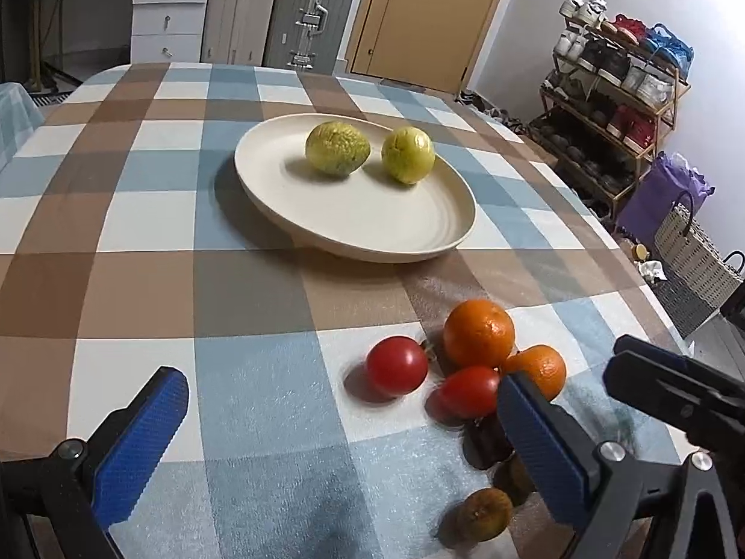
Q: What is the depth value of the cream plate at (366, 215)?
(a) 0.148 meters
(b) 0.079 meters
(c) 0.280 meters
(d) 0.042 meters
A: c
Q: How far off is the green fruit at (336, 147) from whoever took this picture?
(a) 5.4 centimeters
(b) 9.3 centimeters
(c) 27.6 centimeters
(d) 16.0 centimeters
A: c
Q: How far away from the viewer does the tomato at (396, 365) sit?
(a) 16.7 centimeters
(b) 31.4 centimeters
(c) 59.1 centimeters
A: a
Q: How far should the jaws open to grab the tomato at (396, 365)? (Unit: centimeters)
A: 2.9 centimeters.
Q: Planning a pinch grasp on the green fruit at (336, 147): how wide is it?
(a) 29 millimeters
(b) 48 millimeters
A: b
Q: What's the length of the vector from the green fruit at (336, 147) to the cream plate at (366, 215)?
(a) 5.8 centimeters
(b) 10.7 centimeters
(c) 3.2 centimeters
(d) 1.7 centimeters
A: a
